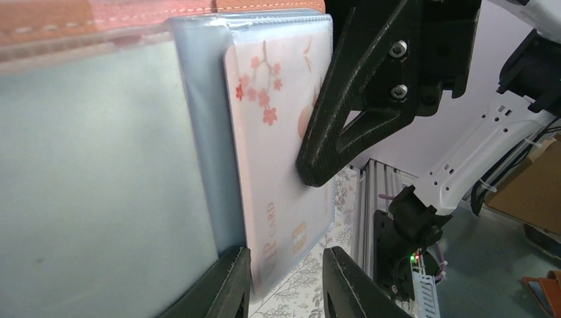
(1) Judge whether point (252, 89) lies more than 5.2 centimetres away from the camera. True or false?
Solution: true
(2) Of point (363, 291) and point (330, 236), which one is farther from the camera?
Solution: point (330, 236)
(3) Tell me which of point (319, 132) and point (306, 258) is more distant from the lens.
Solution: point (306, 258)
(4) At what distance from the camera does point (328, 276) appear? No need to be exact. Spell it out.
Solution: eight centimetres
(5) Using depth, how far is point (330, 236) from point (252, 89)? No need to be exact. Spell it out.
Solution: fifty-two centimetres
(6) how far away is point (519, 47) from the camera in this shot
No need to be exact. Spell it out.
Solution: thirty-eight centimetres
